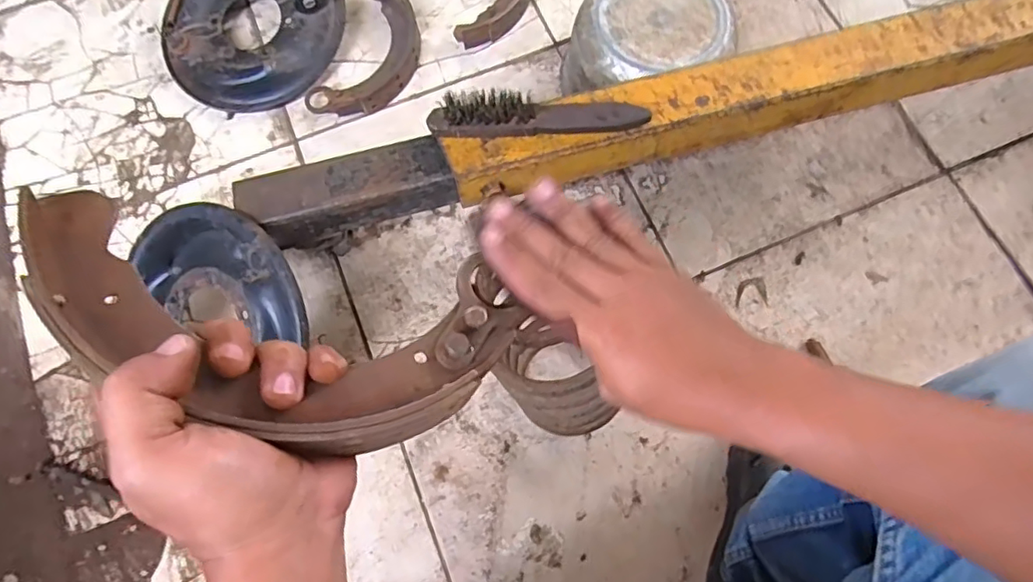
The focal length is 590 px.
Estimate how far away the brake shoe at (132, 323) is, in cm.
26.4
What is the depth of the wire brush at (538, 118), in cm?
62.5
